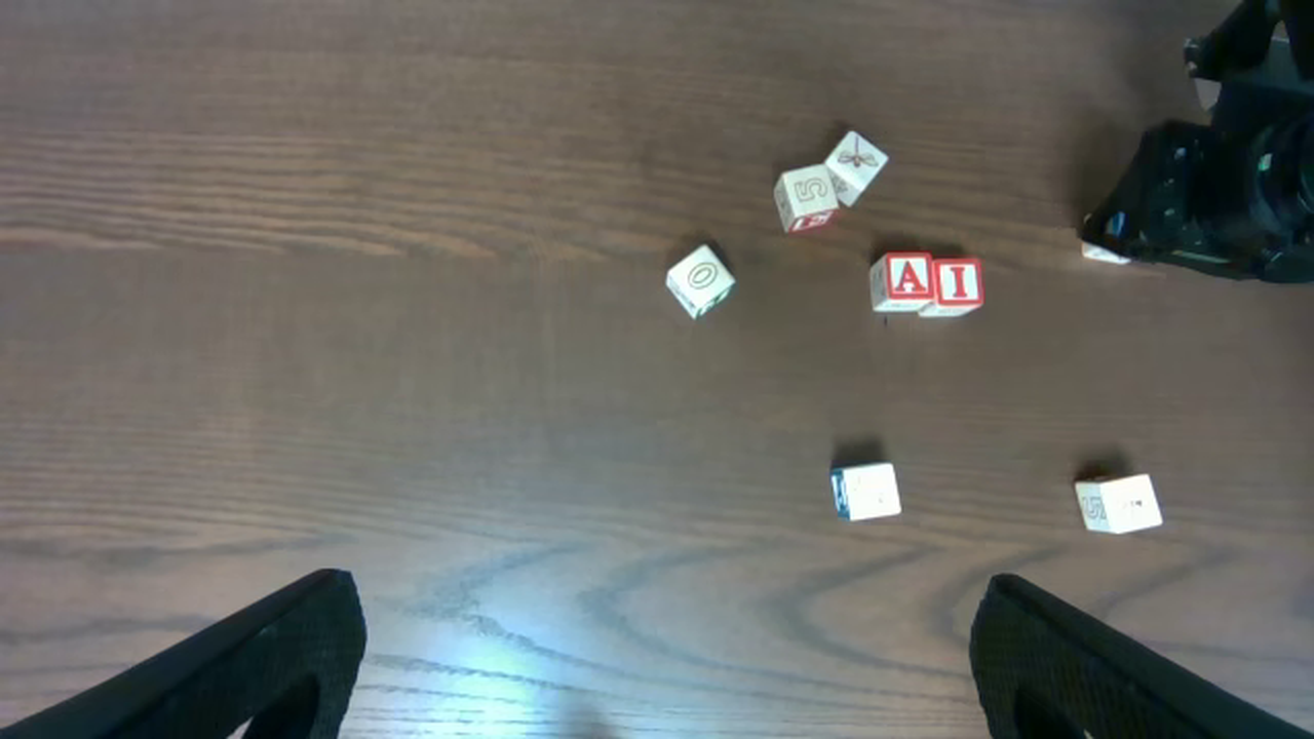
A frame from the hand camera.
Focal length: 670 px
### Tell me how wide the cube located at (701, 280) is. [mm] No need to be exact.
33 millimetres

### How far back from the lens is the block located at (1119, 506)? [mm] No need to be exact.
394 millimetres

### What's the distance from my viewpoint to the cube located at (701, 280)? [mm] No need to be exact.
406 millimetres

